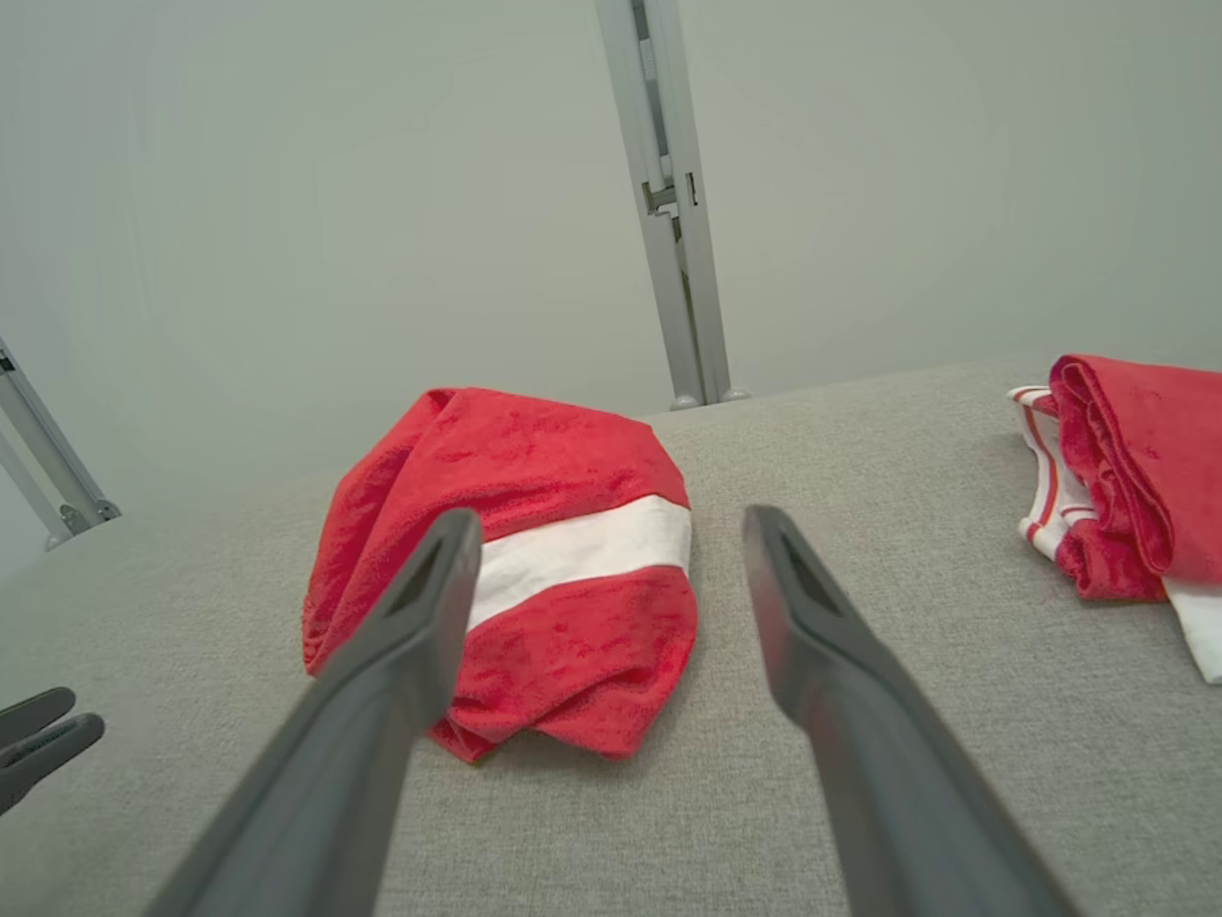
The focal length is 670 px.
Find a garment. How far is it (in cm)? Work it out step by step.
Position in the image: (566, 478)
Edges: (471, 761), (543, 401)
Span in pixels = sqrt((543 - 471)^2 + (761 - 401)^2) = 367 px
Physical span: about 15.7 cm
Depth = focal length * physical span / span in pixels = 670 * 15.7 / 367 = 28.7 cm
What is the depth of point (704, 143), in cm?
71.5
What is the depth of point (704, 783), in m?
0.232
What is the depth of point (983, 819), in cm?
6.1
